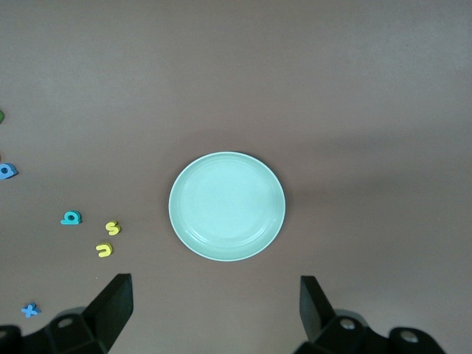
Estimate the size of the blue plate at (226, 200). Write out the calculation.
Real size: about 19.7 cm
Edge pixels: (169, 206), (285, 206)
Apparent size = 285 - 169 = 116 px
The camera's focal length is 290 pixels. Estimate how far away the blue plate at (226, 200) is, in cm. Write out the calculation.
Depth = focal length * real size / apparent size = 290 * 19.7 / 116 = 49.2 cm
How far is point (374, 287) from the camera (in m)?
0.56
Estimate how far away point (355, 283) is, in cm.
55.6
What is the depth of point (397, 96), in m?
0.47
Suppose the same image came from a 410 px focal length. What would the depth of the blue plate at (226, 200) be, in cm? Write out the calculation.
Depth = focal length * real size / apparent size = 410 * 19.7 / 116 = 69.6 cm
